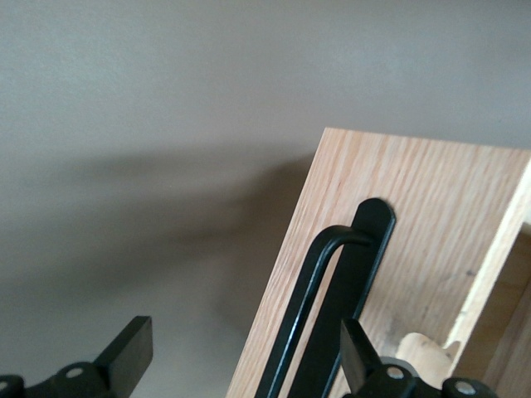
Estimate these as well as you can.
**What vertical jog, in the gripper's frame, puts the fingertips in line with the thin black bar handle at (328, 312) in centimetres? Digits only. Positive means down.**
+2.0

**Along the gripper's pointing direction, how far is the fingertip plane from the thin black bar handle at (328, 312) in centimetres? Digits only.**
3.0

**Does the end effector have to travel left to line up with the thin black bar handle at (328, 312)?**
no

